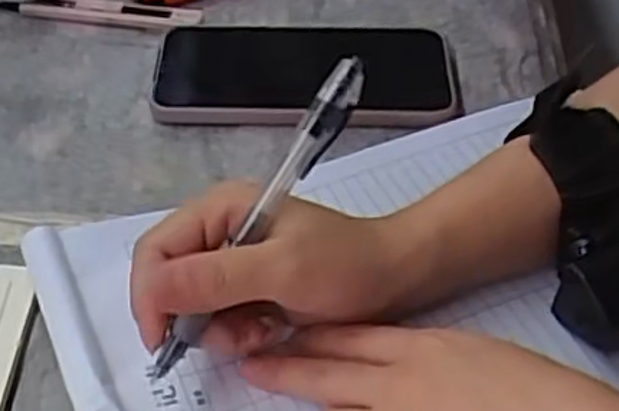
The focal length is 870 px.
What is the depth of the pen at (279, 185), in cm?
31.9
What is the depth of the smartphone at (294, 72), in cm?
47.7
